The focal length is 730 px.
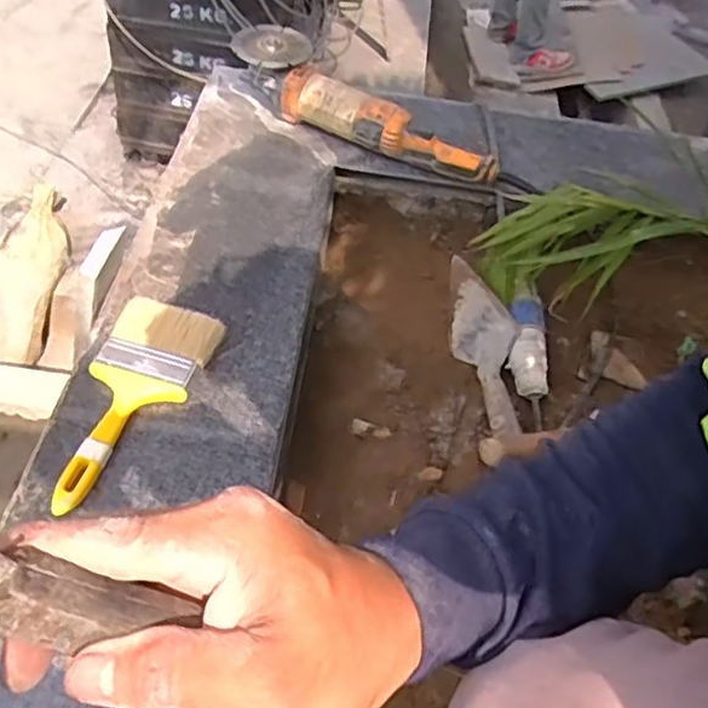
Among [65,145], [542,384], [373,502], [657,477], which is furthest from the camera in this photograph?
[65,145]

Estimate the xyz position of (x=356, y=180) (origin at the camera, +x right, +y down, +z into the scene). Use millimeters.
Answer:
(3, -243, 1021)

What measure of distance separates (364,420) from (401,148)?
0.39 metres

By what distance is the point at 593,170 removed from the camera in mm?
1044

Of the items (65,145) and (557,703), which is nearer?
(557,703)

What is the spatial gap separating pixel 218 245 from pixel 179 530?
0.65 m

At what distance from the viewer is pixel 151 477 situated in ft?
2.11

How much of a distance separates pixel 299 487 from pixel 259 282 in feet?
0.75

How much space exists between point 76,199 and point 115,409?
198.1cm

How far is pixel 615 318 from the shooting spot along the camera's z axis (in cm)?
93.5

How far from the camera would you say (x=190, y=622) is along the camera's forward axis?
240 millimetres

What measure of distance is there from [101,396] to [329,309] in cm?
33.3

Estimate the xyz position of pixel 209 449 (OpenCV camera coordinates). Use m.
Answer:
(-0.130, 0.086, 0.665)

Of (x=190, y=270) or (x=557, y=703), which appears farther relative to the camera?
(x=190, y=270)

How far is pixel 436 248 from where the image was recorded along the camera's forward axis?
39.30 inches

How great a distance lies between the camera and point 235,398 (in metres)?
0.70

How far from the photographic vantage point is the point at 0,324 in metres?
2.15

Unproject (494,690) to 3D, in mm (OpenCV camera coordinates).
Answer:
(51, 121, 271)

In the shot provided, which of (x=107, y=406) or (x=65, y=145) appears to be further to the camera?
(x=65, y=145)

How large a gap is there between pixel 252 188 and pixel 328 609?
74.8 cm

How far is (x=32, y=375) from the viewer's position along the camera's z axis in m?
1.96

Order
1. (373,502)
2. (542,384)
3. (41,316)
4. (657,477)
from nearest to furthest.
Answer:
(657,477) → (373,502) → (542,384) → (41,316)

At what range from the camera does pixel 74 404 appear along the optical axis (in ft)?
2.22
